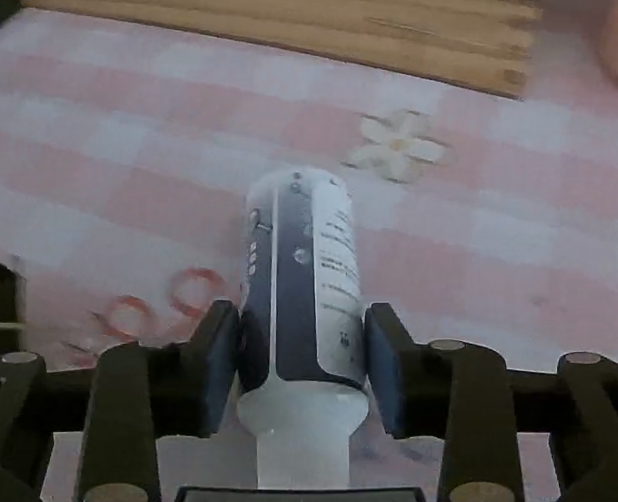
- real distance pixel (506, 209) to the glue tube at (309, 283): 10.5 cm
- Euclidean the pink checked tablecloth at (530, 217)–the pink checked desk at (121, 150): 15.8 cm
- less depth (the glue tube at (309, 283) vs the pink checked tablecloth at (530, 217)): The glue tube
- pixel (440, 61) depth: 23.7 cm
- pixel (434, 357) / pixel (159, 50) distance: 23.0 cm
- nearer to lens (the pink checked desk at (121, 150) / pixel (355, 281)): Pixel (355, 281)
- pixel (520, 359) depth (from camera): 17.6 cm
